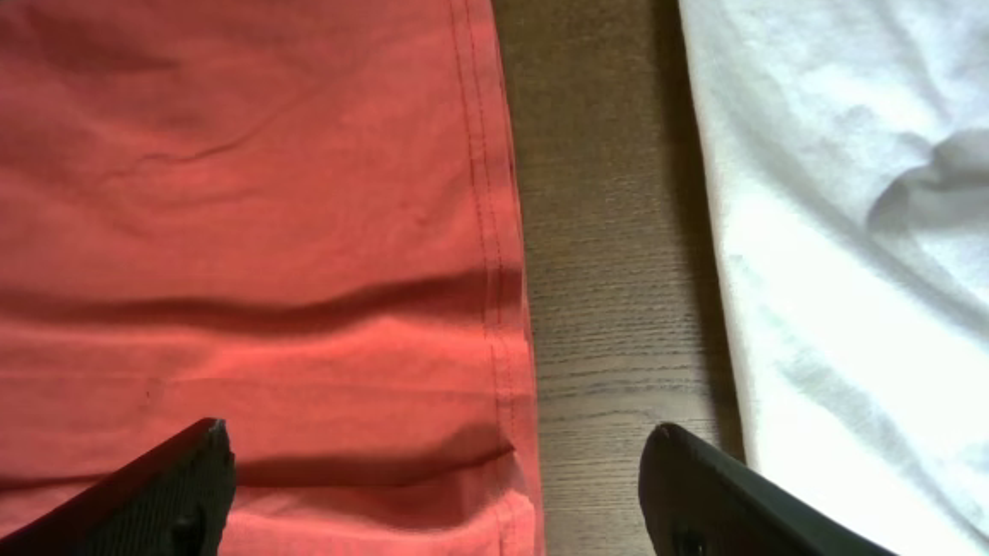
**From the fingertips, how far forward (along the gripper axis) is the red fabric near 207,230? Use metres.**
0.141 metres from the fingertips.

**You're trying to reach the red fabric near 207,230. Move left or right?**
I'm going with left.

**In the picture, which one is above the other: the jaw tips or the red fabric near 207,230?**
In the picture, the red fabric near 207,230 is above the jaw tips.

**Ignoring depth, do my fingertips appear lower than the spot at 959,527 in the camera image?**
No.

